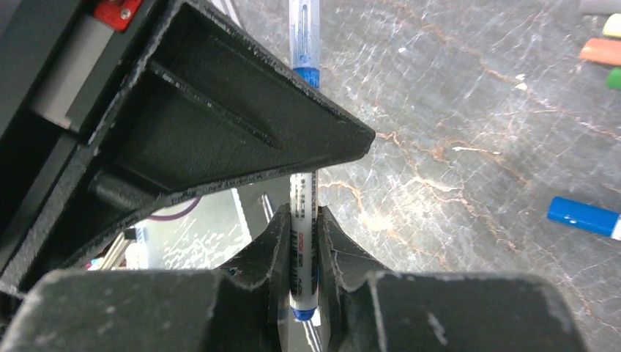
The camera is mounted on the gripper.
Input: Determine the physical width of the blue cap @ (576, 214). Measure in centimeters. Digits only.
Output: 1.5
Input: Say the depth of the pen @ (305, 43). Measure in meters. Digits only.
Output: 0.113
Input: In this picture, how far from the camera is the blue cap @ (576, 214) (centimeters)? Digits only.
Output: 18.7
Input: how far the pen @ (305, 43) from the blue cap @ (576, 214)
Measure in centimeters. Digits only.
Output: 19.0
